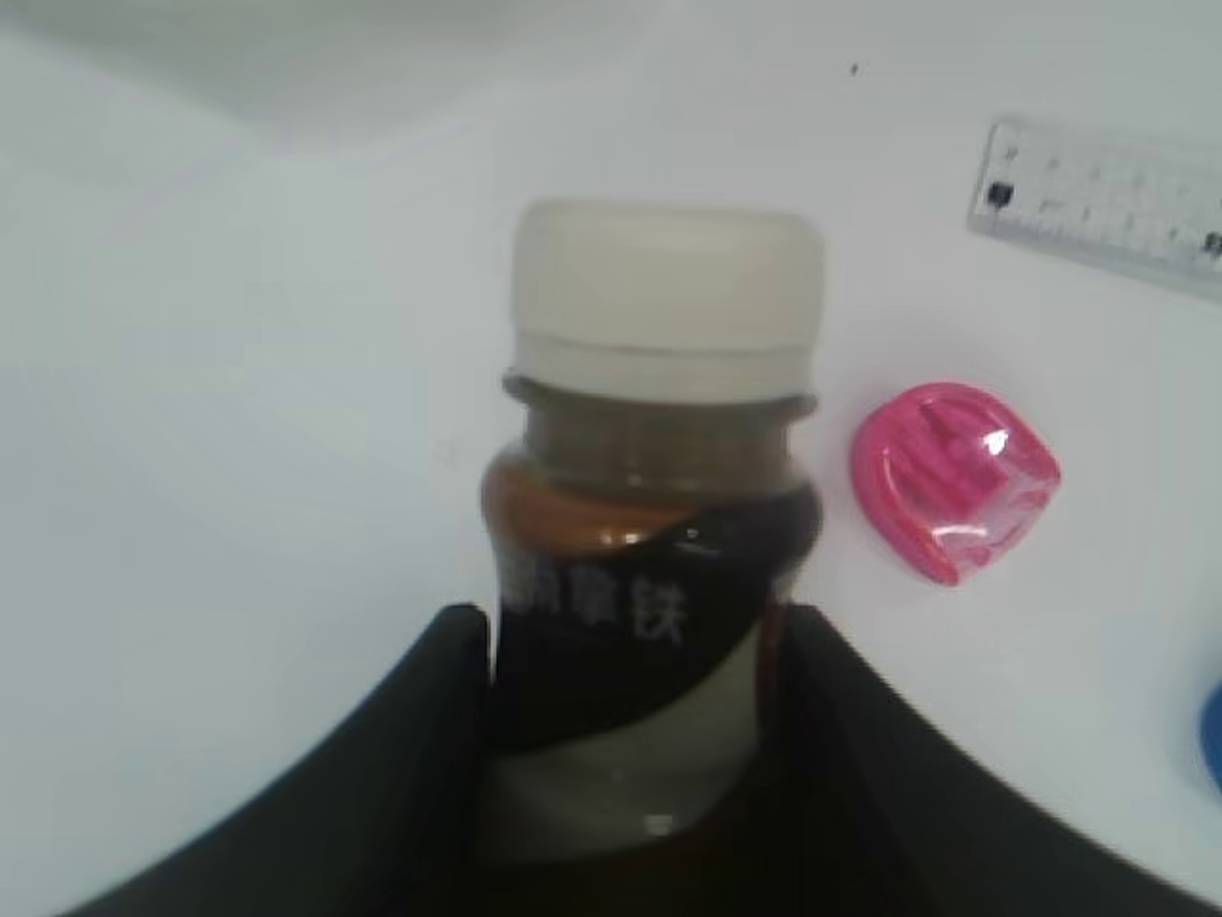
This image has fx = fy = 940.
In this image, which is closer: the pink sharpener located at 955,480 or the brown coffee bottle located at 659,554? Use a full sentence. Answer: Of the two, the pink sharpener located at 955,480 and the brown coffee bottle located at 659,554, the one nearest the camera is the brown coffee bottle.
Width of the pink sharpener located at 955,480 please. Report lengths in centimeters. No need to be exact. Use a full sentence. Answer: Width-wise, the pink sharpener located at 955,480 comes in at 4 cm.
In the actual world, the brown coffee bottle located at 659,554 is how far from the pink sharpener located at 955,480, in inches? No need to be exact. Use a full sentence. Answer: The vector from the brown coffee bottle located at 659,554 to the pink sharpener located at 955,480 has a length of 5 in.
